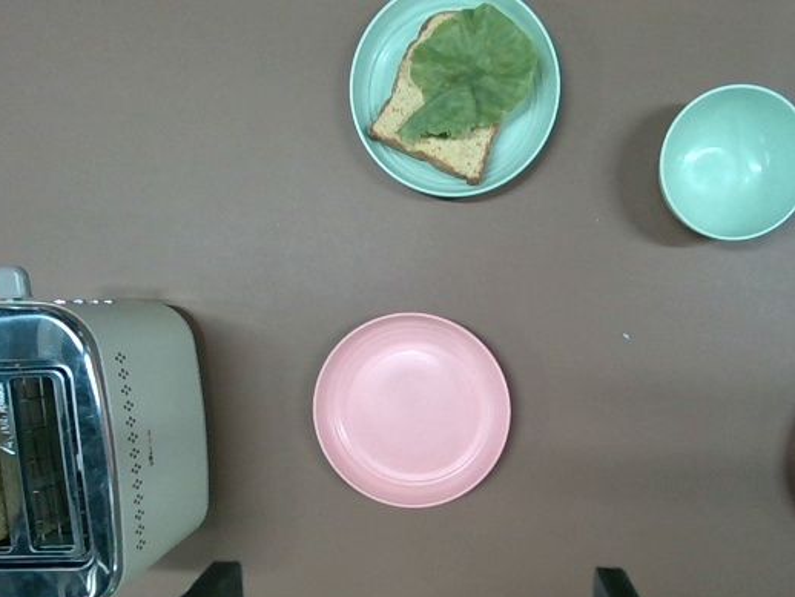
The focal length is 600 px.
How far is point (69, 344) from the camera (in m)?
0.452
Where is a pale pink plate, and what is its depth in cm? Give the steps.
Location: (412, 408)
Endpoints: (313, 410), (511, 410)
Apparent size = 511 − 313 = 198 px
True size ≈ 20.2 cm
Distance = focal length × true size / apparent size = 600 × 20.2 / 198 = 61.2 cm
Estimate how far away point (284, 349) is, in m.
0.620
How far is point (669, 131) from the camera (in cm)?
53.3
